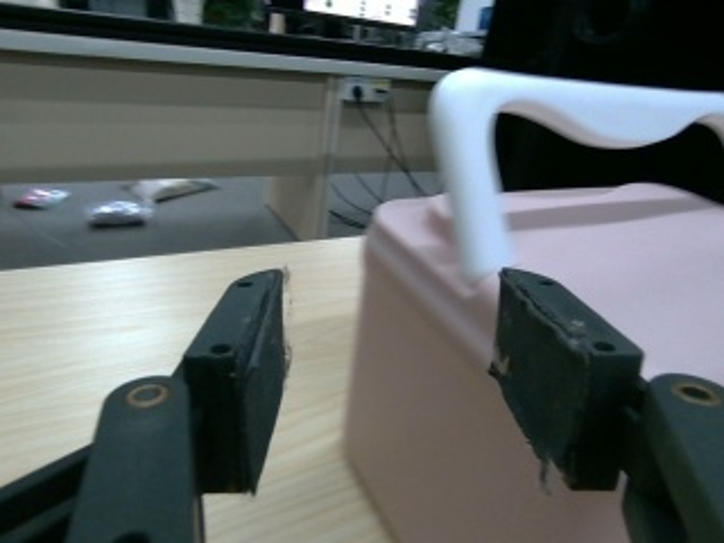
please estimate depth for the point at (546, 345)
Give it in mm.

Approximately 83 mm.

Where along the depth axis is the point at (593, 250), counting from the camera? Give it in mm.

About 209 mm from the camera.

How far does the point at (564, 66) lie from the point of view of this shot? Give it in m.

Around 1.346 m.

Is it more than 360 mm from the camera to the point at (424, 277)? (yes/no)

No

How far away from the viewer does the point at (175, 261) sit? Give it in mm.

449 mm, roughly.

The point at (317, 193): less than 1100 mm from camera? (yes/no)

No

